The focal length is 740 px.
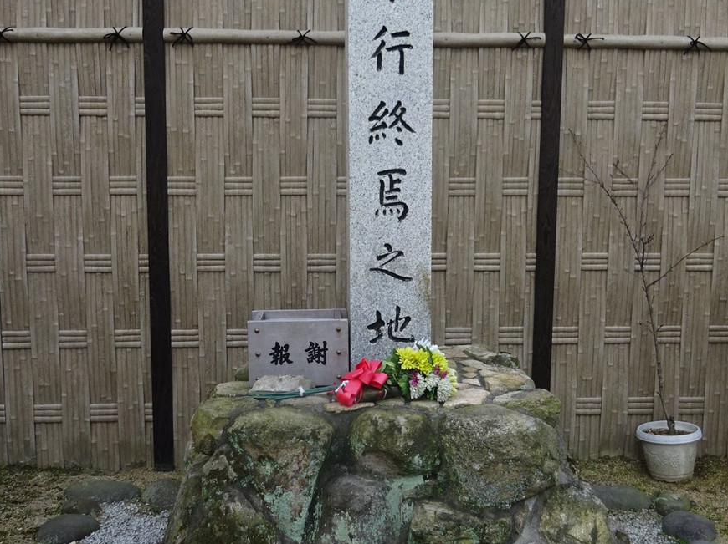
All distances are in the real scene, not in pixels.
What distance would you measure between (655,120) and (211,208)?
3.01 m

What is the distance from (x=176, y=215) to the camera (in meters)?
4.80

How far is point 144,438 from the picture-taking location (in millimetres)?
4971

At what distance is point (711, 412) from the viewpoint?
5.09m

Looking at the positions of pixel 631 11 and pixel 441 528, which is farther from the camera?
pixel 631 11

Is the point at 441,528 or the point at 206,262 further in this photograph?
the point at 206,262

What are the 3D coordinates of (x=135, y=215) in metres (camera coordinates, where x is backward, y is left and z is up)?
(-4.81, 1.49, 0.37)

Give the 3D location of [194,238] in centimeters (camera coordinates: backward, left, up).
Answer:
(-483, 111, 22)

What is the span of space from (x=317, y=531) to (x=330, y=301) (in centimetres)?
199

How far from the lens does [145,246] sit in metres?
4.83

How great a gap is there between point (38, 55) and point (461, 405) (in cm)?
346

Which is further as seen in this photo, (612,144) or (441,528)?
(612,144)

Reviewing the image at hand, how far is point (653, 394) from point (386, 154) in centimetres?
272

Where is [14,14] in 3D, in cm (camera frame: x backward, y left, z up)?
(-466, 221, 163)

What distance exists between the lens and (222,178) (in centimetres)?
479

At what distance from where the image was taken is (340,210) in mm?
4839

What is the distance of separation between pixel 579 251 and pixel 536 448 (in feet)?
6.98

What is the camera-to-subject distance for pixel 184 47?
4.69 metres

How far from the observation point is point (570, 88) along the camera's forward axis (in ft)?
15.8

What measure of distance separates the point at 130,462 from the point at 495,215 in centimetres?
295

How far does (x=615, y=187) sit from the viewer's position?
489 centimetres
